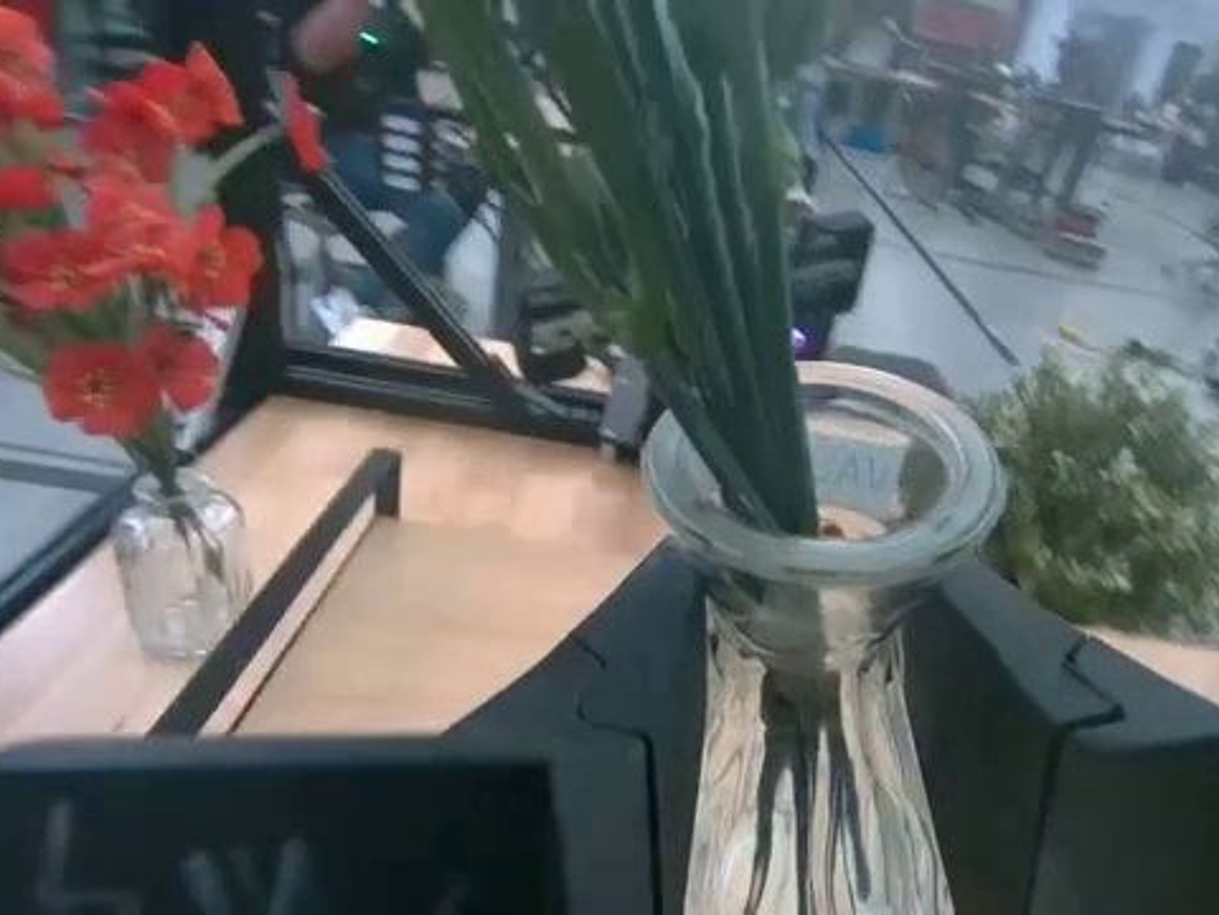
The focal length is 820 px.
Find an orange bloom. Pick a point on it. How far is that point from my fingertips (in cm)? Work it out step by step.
Where the fingertips would meet: at (790, 593), depth ≈ 10.9 cm
Orange bloom: at (100, 390), depth ≈ 30.0 cm
Forward = object depth − fingertip depth = 30.0 − 10.9 = 19.1 cm
Right of the fingertips ≈ -23.6 cm
Down from the fingertips ≈ -4.2 cm
Straight-line distance = √(forward² + right² + down²) = √(19.1² + (-23.6)² + (-4.2)²) = 30.6 cm
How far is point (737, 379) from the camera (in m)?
0.077
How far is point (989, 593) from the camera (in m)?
0.086
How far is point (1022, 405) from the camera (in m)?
0.480
